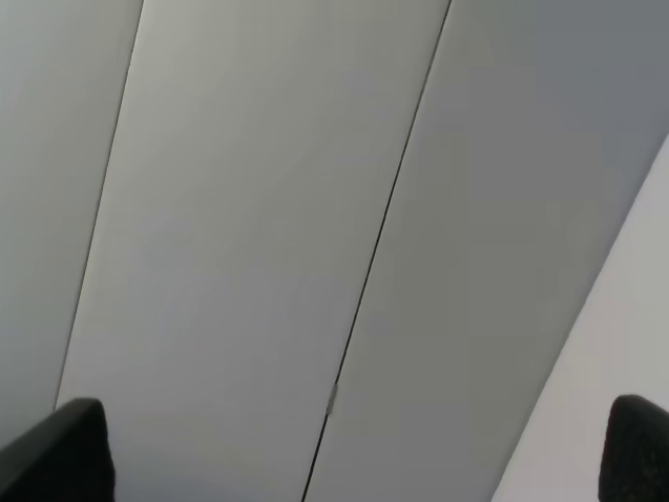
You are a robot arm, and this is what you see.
Compare the depth of the surface at (123, 275) and the surface at (57, 486). Which is farther? Answer: The surface at (123, 275) is deeper.
Out of the surface at (439, 403) and the surface at (195, 28), which is closer in? Answer: That would be the surface at (195, 28).
Could you check if the surface at (230, 249) is closer to the camera than 1.3 m? Answer yes or no. Answer: Yes
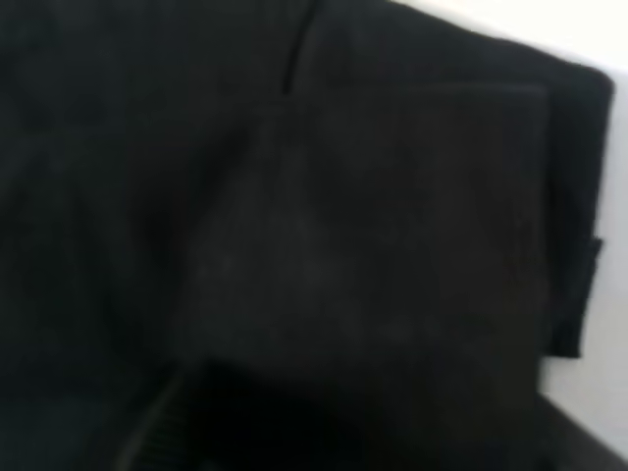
Could you check if the surface at (597, 314) is closer to the camera than 0.2 m? Answer yes or no. Answer: Yes
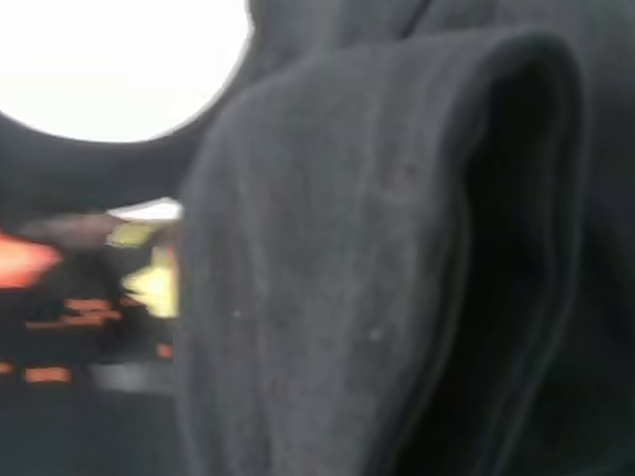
Could you check if the surface at (39, 84) is closer to the camera than 0.14 m? Answer yes or no. Answer: No
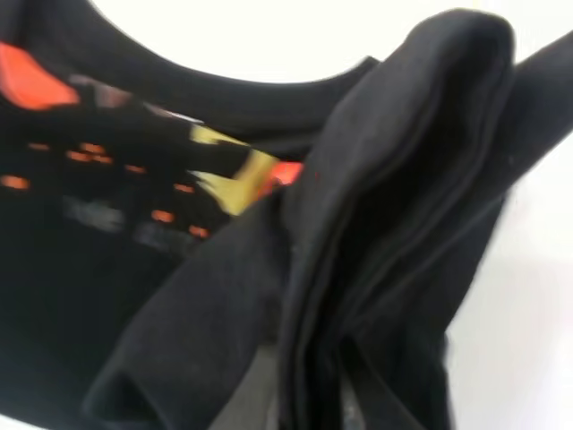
Could you check if the surface at (232, 33) is closer to the camera than 0.43 m? Answer yes or no. Answer: Yes
